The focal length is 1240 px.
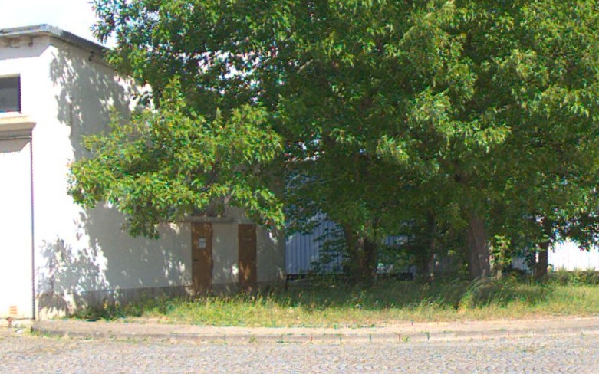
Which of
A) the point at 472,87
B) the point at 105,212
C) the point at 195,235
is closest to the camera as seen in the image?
the point at 472,87

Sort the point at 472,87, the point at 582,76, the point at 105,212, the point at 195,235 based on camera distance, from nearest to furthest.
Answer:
the point at 582,76 → the point at 472,87 → the point at 105,212 → the point at 195,235

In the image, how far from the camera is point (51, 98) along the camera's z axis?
2556 centimetres

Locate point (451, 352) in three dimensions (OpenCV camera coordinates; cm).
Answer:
(223, 231, 1797)

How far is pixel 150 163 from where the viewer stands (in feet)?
75.3

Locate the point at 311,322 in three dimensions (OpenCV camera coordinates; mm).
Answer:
(223, 2413, 23220)

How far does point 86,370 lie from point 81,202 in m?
7.12

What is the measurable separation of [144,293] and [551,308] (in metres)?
9.14

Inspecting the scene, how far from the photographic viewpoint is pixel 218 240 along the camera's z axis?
31.0 m

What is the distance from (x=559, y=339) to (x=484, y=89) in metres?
4.57

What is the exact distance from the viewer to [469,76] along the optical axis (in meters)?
20.8

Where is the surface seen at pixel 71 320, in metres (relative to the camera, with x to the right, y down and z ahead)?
(-4.47, 2.52, 24.87)

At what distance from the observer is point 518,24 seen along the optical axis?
67.9ft

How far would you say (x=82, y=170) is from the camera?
75.4 feet

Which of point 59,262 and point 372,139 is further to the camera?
point 59,262

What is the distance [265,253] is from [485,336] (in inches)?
494

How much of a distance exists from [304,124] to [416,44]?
331 cm

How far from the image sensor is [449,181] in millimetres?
23243

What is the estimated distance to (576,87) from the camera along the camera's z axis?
2116cm

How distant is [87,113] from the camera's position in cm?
2656

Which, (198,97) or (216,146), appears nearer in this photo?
(216,146)

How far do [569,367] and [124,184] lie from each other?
34.3ft

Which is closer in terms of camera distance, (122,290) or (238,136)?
(238,136)
